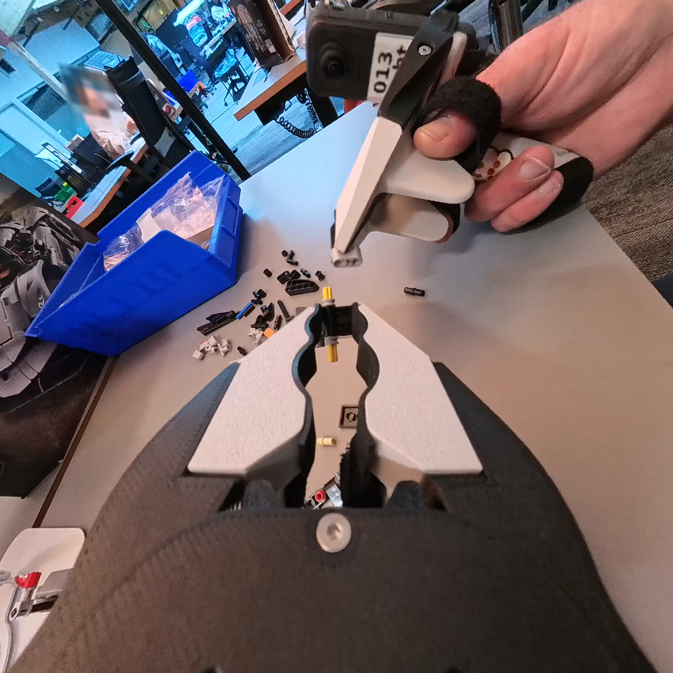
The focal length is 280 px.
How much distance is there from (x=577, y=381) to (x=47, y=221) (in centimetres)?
70.4

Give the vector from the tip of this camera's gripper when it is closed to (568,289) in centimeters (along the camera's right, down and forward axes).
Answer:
(13.9, -1.3, 1.7)

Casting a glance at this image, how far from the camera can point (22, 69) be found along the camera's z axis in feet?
14.478

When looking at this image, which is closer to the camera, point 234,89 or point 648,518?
point 648,518

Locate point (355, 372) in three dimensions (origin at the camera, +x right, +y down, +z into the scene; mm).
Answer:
(15, 28, 214)

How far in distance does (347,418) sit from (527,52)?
217 mm

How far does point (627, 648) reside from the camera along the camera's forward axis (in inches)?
1.59

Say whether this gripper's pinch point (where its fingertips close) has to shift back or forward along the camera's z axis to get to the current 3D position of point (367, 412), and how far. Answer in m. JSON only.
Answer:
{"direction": "back", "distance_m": 0.075}

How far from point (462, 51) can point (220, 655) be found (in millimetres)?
266

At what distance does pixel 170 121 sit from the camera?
2.087 meters

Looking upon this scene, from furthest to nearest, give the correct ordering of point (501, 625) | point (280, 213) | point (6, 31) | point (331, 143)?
point (6, 31)
point (331, 143)
point (280, 213)
point (501, 625)

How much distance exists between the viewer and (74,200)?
8.017 ft

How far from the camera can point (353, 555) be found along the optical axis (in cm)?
4.7

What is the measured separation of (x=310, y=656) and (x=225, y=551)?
0.75 inches

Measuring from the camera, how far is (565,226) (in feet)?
0.619

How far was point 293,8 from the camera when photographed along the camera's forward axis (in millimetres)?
1760

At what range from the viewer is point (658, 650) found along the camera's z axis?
98mm

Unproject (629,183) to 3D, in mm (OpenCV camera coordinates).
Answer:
(967, -505, 934)

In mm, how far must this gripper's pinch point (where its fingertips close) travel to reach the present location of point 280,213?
317

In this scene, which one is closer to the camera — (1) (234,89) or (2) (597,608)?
(2) (597,608)

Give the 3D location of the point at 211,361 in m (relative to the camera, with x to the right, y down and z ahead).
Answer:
(-0.139, 0.028, 0.314)

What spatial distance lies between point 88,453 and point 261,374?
40.8cm

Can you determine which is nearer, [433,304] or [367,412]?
[367,412]

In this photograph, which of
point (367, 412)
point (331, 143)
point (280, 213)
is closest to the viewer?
point (367, 412)

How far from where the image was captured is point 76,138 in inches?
117.39

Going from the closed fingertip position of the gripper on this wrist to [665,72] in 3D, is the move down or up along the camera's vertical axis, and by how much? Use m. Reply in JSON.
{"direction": "up", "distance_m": 0.110}

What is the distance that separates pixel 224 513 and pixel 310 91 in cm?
169.2
